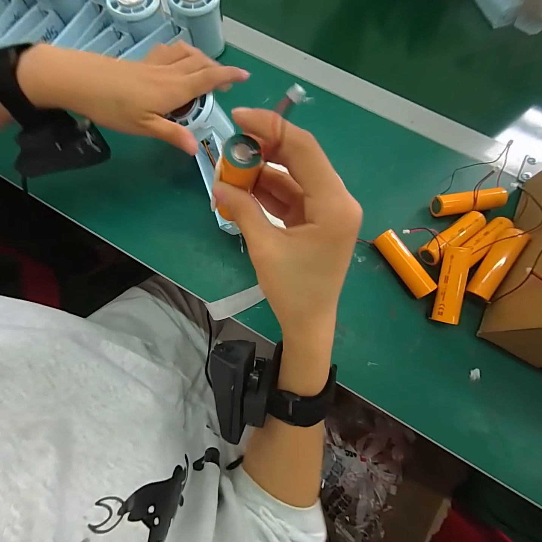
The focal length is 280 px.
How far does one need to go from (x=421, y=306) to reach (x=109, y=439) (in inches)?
11.27

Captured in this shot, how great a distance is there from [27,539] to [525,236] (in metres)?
0.402

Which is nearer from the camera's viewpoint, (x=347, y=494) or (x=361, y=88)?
(x=361, y=88)

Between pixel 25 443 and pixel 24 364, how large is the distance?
52 millimetres

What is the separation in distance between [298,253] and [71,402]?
19.5 centimetres

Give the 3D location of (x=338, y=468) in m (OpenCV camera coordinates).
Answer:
(0.172, 0.501, 0.706)

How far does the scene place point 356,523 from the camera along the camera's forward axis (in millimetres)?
636

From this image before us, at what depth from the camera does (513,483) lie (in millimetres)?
236

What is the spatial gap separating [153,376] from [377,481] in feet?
2.368

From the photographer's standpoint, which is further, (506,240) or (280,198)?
(506,240)

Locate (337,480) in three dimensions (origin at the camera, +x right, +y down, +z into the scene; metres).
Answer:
(0.165, 0.523, 0.694)

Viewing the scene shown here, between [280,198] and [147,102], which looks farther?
[147,102]

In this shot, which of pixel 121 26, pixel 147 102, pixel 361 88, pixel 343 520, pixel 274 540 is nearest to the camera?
pixel 274 540

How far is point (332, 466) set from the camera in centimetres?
71.4

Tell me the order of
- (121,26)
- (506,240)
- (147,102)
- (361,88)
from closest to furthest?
(147,102), (506,240), (121,26), (361,88)

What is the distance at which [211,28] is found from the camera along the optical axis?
333mm

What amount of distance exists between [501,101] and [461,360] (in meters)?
0.579

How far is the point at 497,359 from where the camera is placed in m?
0.265

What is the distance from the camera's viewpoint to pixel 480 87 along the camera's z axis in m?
0.539

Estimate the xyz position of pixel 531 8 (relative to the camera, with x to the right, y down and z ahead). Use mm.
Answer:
(338, -340, 361)

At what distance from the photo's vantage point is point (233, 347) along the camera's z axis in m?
0.198

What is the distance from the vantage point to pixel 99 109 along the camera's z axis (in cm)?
21.9

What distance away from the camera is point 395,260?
0.912 ft
